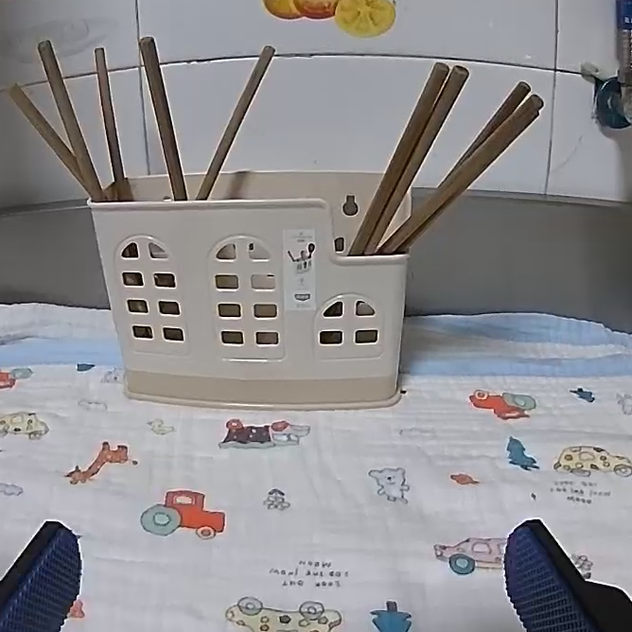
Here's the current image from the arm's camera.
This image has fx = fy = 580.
Q1. For a two-finger grasp, how wide is the cream plastic utensil holder?
[a] 18.7 centimetres
[b] 51.8 centimetres
[c] 31.1 centimetres
A1. [a] 18.7 centimetres

Q2. What's the range from the camera to the cream plastic utensil holder?
[a] 34.8 centimetres
[b] 57.8 centimetres
A2. [a] 34.8 centimetres

